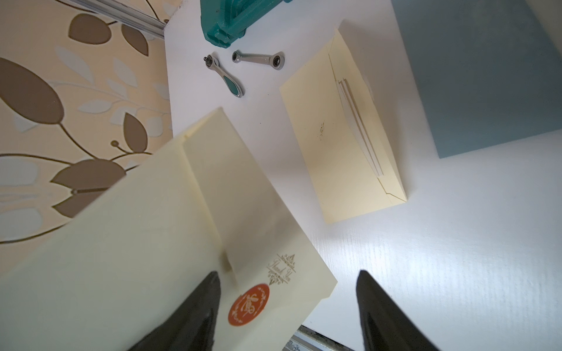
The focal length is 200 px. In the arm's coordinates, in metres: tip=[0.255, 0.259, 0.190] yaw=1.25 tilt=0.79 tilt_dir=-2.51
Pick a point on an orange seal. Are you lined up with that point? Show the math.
Orange seal: pixel (249, 303)
Where the gripper would land if it went straight down: (384, 212)
Error right in the image ≈ -0.026 m
Error up in the image ≈ -0.020 m
Image right, in the arm's axes = (cos(yaw), sin(yaw)) = (cos(1.25), sin(1.25)) = (0.315, 0.949)
Image up, in the arm's axes = (-sin(yaw), cos(yaw)) = (-0.949, 0.315)
Move = error right · image right + error up · image up = -0.026 · (0.315, 0.949) + (-0.020) · (-0.949, 0.315) = (0.011, -0.031) m
Target = tip + move = (0.255, 0.259) + (0.011, -0.031) = (0.266, 0.228) m
Length of the move = √(0.011² + (-0.031)²) = 0.033 m
Lined up (within 0.02 m)? 0.033 ≥ 0.02, so no
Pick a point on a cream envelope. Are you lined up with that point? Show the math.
Cream envelope: pixel (137, 258)
Where the gripper would land if it went straight down: (384, 212)
Error right in the image ≈ -0.038 m
Error up in the image ≈ 0.018 m (measured in the arm's xy plane; from this camera angle, the point appears below the landing spot)
Image right, in the arm's axes = (cos(yaw), sin(yaw)) = (cos(1.25), sin(1.25)) = (0.315, 0.949)
Image up, in the arm's axes = (-sin(yaw), cos(yaw)) = (-0.949, 0.315)
Move = error right · image right + error up · image up = -0.038 · (0.315, 0.949) + 0.018 · (-0.949, 0.315) = (-0.029, -0.030) m
Target = tip + move = (0.255, 0.259) + (-0.029, -0.030) = (0.226, 0.229) m
Length of the move = √((-0.029)² + (-0.030)²) = 0.042 m
Lined up (within 0.02 m)? 0.042 ≥ 0.02, so no
